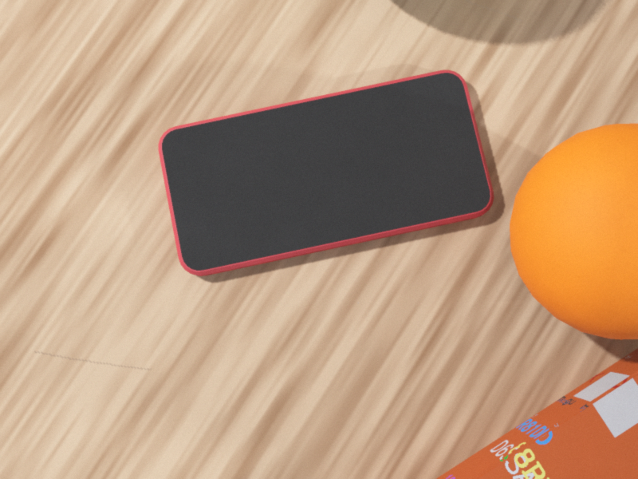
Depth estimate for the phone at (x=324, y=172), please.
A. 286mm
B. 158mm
A.
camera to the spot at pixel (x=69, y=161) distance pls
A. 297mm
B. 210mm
A.
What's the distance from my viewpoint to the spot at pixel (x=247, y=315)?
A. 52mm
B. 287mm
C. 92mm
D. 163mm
B.
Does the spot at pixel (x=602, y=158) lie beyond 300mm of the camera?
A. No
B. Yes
A.
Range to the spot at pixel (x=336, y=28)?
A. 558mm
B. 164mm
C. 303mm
C.
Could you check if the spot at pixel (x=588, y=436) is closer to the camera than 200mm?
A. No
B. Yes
A.
